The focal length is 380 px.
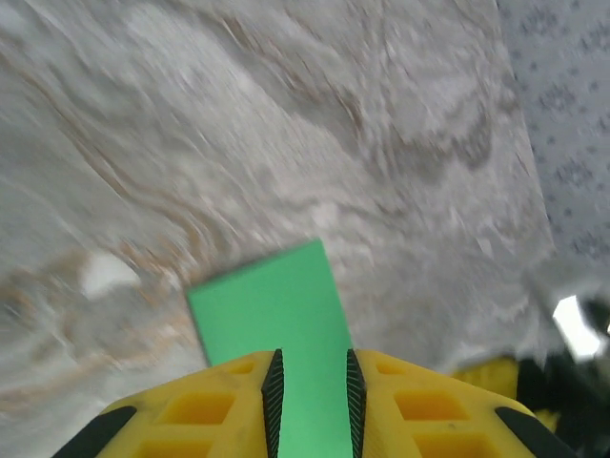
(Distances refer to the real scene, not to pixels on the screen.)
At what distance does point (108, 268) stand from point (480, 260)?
34.7 centimetres

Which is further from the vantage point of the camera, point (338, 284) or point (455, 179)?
point (455, 179)

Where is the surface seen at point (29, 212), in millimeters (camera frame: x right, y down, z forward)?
(-106, -7, 140)

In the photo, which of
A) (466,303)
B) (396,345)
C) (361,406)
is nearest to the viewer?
(361,406)

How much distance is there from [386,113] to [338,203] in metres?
0.103

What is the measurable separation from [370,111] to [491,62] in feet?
0.979

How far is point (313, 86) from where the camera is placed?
0.830 feet

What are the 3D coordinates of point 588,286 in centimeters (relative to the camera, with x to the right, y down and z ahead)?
(13.9, 2.8, 18.4)

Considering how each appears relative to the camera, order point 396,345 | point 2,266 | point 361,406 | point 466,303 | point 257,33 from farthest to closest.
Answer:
point 466,303 > point 396,345 > point 257,33 > point 2,266 > point 361,406

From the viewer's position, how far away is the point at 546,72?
0.551 metres

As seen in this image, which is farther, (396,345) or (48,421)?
(396,345)

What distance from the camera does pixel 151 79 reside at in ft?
0.585

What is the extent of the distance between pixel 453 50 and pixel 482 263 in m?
0.236

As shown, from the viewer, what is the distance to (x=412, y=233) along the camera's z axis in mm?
307

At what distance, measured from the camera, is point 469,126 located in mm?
410

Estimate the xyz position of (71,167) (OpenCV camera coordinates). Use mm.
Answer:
(-97, -25, 151)

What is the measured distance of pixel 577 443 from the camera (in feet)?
0.569

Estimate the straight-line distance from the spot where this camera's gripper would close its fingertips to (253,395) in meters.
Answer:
0.029

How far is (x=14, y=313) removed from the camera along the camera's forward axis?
0.133 metres

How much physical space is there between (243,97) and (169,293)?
4.55 inches

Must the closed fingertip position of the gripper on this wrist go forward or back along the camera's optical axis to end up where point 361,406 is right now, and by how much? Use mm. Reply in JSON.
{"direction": "back", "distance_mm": 22}

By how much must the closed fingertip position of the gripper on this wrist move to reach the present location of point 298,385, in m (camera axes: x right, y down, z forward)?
(-0.007, 0.054, 0.119)

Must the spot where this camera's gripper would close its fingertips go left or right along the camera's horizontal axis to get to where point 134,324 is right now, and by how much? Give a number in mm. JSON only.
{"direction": "left", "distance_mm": 76}

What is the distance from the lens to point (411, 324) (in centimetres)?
29.0

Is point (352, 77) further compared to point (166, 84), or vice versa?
point (352, 77)

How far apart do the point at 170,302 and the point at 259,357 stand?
0.102 metres

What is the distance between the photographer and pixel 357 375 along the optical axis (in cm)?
7.5
